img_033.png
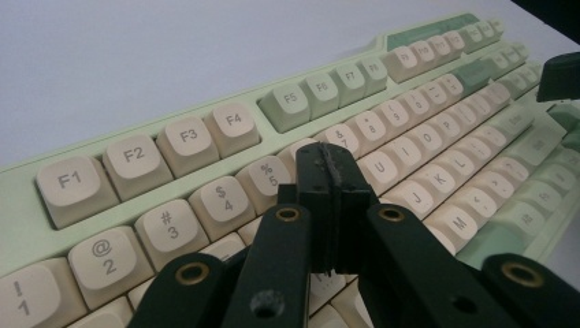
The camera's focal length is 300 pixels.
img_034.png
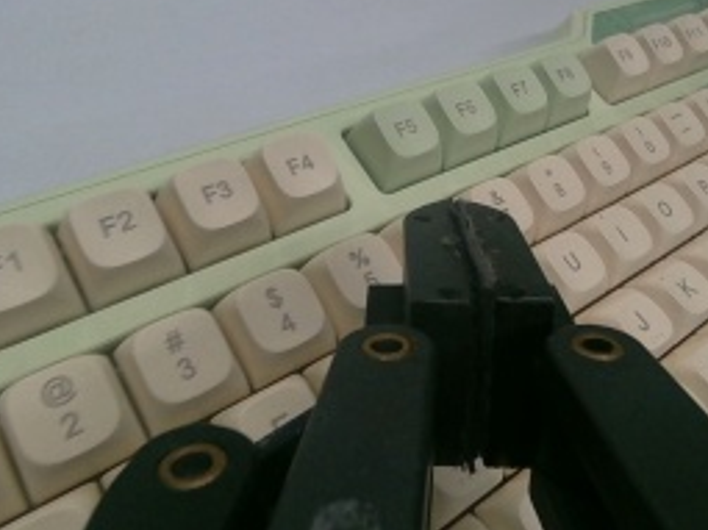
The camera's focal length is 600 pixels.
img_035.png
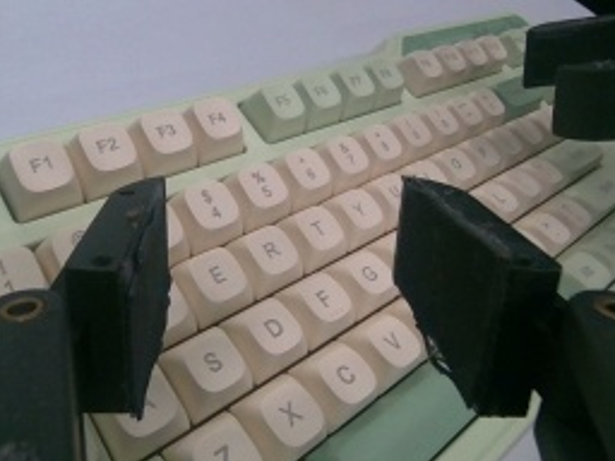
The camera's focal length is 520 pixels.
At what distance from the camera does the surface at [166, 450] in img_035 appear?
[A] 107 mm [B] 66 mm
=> [A] 107 mm
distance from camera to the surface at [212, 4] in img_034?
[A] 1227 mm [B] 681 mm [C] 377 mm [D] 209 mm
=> [D] 209 mm
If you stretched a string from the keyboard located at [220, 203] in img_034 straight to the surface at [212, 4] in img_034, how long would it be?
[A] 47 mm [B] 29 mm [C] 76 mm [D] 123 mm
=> [D] 123 mm
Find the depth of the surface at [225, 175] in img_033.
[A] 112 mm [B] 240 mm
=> [A] 112 mm
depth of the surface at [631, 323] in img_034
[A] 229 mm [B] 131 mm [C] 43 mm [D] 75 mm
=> [B] 131 mm
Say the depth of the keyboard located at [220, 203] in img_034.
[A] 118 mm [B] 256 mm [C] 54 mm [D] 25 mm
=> [A] 118 mm
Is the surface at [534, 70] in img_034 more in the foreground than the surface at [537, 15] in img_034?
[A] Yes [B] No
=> [A] Yes
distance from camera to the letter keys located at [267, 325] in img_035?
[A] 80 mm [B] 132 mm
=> [B] 132 mm
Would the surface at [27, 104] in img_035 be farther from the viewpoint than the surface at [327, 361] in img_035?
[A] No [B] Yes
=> [B] Yes
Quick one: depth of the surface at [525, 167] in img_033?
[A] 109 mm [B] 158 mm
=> [B] 158 mm
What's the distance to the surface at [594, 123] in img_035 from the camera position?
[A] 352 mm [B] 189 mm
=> [B] 189 mm
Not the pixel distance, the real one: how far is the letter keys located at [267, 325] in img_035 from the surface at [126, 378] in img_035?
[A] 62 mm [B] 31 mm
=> [A] 62 mm
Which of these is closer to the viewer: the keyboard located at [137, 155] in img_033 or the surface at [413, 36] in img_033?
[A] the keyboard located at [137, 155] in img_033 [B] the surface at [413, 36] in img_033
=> [A] the keyboard located at [137, 155] in img_033
